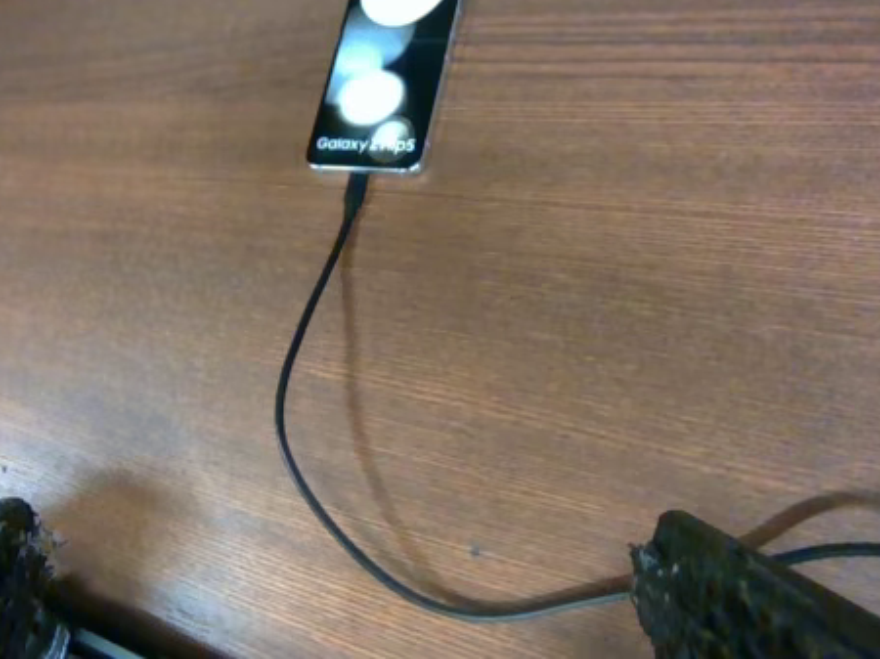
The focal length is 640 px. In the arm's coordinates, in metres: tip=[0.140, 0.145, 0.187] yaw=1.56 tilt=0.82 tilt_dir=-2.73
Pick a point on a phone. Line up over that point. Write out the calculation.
Phone: at (382, 92)
Where the gripper would land: (539, 513)
Offset right in the picture ≈ -0.068 m
Offset up in the picture ≈ 0.226 m
Picture right, in the arm's axes = (cos(yaw), sin(yaw)) = (cos(1.56), sin(1.56)) = (0.011, 1.000)
Picture up, in the arm's axes = (-sin(yaw), cos(yaw)) = (-1.000, 0.011)
Move = offset right × picture right + offset up × picture up = -0.068 × (0.011, 1.000) + 0.226 × (-1.000, 0.011) = (-0.227, -0.066) m
Goal = tip + move = (0.140, 0.145) + (-0.227, -0.066) = (-0.087, 0.079) m
Distance to move = √((-0.227)² + (-0.066)²) = 0.236 m
Lined up before the move (within 0.02 m)? 0.236 ≥ 0.02, so no
